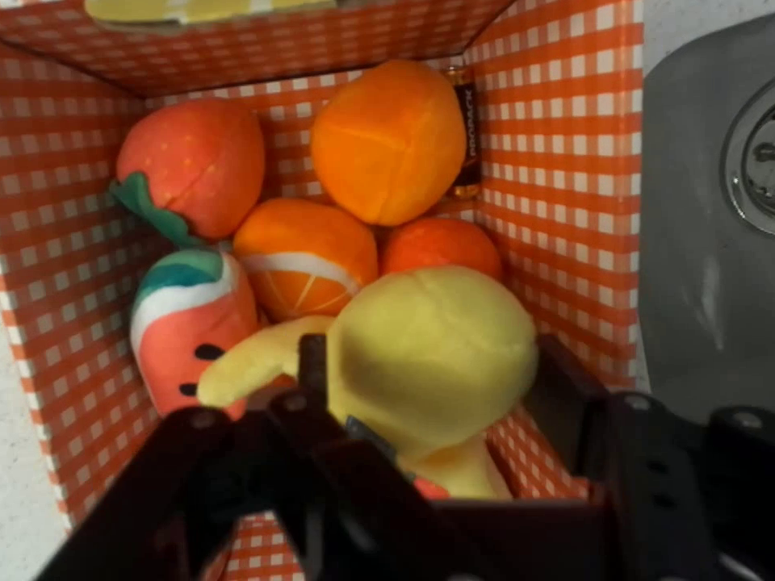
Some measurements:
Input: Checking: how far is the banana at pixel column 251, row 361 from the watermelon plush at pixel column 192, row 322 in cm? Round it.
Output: 2 cm
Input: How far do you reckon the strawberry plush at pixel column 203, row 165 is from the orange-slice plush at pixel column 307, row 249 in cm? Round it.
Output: 5 cm
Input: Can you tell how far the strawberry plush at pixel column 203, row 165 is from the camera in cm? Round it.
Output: 19 cm
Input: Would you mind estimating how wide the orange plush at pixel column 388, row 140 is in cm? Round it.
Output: 6 cm
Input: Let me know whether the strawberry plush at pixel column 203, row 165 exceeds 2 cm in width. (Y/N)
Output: Y
